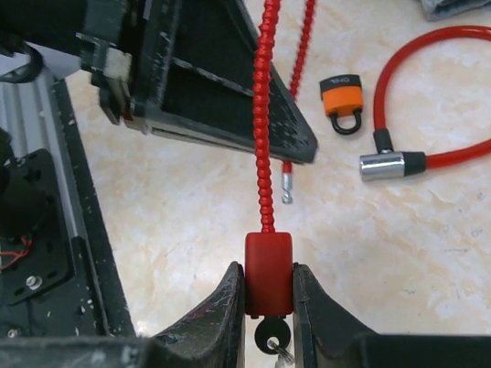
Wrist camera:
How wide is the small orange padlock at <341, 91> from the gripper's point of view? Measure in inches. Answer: 1.6 inches
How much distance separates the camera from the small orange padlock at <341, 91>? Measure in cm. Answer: 38.7 centimeters
